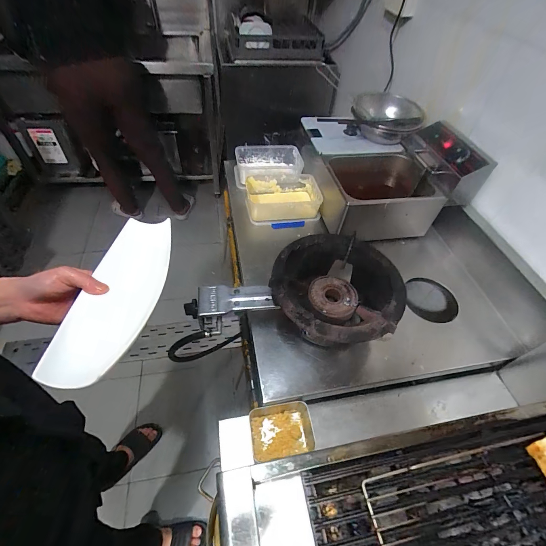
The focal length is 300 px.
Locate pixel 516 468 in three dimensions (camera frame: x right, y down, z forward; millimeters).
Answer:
(354, 284, 431)

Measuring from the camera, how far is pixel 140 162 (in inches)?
73.09

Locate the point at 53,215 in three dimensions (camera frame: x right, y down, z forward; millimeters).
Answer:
(-1493, -391, 2017)

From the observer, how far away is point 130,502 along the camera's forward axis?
1.056 m

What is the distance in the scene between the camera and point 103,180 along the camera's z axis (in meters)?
1.914

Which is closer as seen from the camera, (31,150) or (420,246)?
(420,246)

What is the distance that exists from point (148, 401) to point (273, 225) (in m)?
0.957

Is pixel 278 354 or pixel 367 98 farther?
pixel 367 98

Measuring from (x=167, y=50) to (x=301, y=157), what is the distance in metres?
1.316

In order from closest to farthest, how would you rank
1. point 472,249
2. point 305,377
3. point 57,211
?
1. point 305,377
2. point 472,249
3. point 57,211

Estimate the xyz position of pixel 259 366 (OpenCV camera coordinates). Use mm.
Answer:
(-32, 227, 716)

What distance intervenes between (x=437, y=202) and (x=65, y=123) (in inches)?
77.45

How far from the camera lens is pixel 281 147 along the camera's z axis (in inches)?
48.11

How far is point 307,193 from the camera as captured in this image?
3.733 ft

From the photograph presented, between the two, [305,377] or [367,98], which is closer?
[305,377]

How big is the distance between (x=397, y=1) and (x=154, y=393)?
6.104ft

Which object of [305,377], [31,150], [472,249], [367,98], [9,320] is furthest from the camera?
[31,150]

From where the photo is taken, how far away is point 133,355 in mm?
1421

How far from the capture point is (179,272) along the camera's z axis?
171.6 cm

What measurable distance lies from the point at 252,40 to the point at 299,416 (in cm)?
177.6

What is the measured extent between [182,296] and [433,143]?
1322 millimetres

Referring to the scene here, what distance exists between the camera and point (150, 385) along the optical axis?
136.1 centimetres

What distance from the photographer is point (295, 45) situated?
5.904 feet
